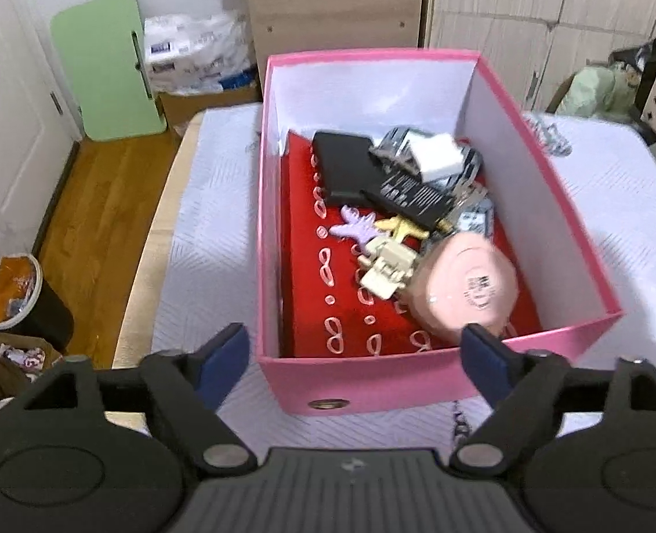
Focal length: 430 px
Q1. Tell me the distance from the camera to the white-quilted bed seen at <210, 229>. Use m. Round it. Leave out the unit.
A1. 0.38

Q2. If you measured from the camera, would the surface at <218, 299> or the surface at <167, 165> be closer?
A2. surface at <218, 299>

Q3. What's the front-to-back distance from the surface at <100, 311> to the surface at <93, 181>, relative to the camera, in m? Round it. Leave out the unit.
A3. 0.30

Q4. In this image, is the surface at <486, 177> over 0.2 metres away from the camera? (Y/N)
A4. Y.

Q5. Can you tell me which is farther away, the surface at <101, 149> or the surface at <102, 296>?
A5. surface at <101, 149>

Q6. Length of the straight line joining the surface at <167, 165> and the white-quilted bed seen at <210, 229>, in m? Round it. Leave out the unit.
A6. 1.25

